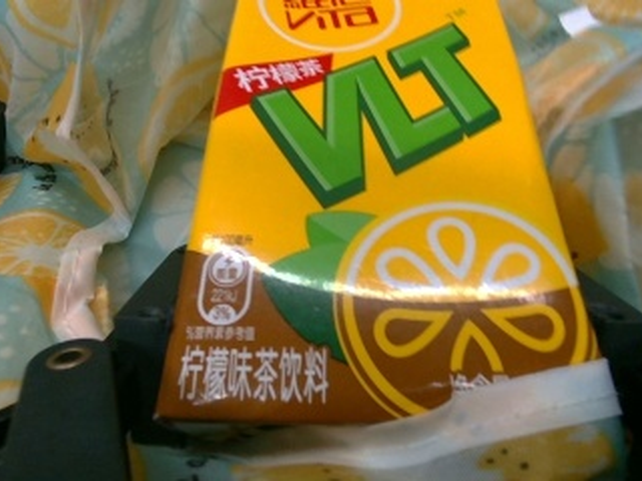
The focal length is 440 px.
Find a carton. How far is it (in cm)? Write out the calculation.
Position in the image: (376, 201)
Edge pixels: (197, 211), (556, 211)
Span in the image = 556 - 197 = 359 px
Real span: about 5.5 cm
Distance from the camera = focal length * real span / span in the image = 440 * 5.5 / 359 = 6.7 cm
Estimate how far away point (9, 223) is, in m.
0.11
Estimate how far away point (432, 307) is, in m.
0.06
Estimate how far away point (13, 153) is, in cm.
12.6
